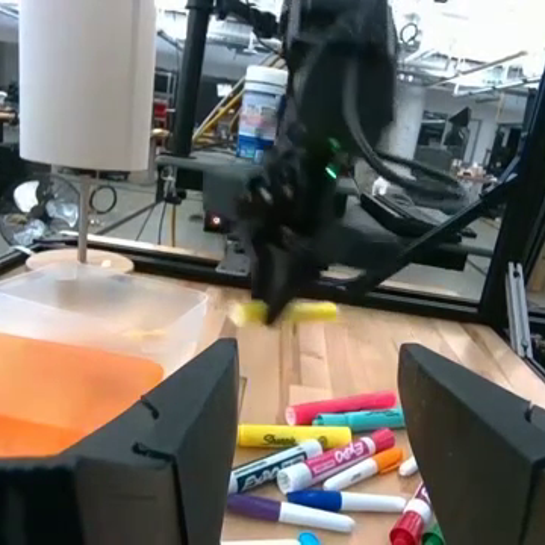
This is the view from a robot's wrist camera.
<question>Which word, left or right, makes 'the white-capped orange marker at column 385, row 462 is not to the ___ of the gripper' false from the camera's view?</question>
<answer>Right.</answer>
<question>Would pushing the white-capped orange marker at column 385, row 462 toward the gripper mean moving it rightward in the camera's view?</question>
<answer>No.</answer>
